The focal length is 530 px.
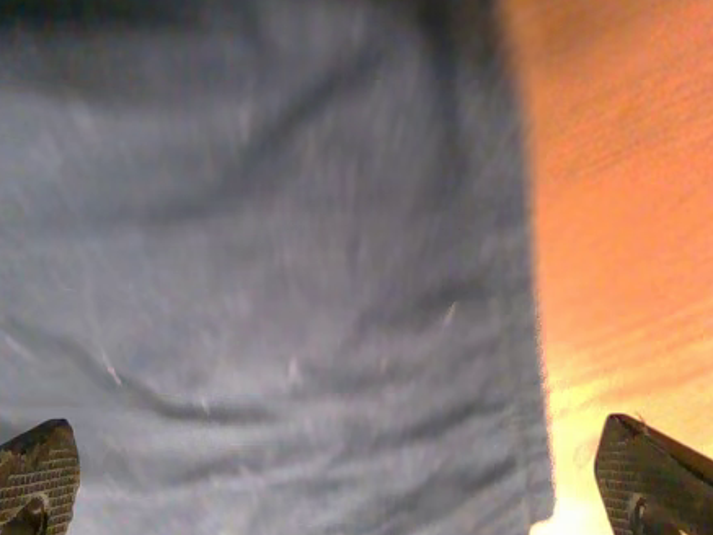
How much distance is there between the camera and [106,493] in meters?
0.22

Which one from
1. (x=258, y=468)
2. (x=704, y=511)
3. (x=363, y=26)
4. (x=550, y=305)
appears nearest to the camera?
(x=704, y=511)

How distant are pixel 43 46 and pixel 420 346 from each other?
157 millimetres

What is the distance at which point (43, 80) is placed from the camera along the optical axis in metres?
0.15

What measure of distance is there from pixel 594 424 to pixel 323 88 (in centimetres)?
17.4

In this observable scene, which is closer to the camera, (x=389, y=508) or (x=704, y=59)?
(x=704, y=59)

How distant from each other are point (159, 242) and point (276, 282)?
0.04m

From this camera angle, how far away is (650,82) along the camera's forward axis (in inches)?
6.54

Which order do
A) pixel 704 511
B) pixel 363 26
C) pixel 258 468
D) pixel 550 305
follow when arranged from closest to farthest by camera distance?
pixel 704 511 < pixel 363 26 < pixel 550 305 < pixel 258 468

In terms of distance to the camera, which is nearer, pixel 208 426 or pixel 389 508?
pixel 208 426

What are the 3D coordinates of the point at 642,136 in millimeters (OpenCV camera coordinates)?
(92, -42, 173)

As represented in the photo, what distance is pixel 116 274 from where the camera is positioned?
180 millimetres

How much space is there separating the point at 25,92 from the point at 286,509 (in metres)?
0.19

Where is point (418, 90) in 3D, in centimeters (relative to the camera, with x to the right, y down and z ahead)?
(1.9, -5.4, 16.2)

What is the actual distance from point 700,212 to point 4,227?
0.24 meters

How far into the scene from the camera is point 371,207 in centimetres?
17.7

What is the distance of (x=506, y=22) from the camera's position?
6.13 inches

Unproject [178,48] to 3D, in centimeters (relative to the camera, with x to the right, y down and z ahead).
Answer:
(-5.2, -6.4, 15.2)

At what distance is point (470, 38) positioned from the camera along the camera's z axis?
0.515 ft

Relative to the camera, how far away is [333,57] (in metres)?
0.16

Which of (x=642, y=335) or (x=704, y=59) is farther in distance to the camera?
(x=642, y=335)

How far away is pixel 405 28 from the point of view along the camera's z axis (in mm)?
154

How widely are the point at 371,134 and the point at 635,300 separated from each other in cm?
11.7
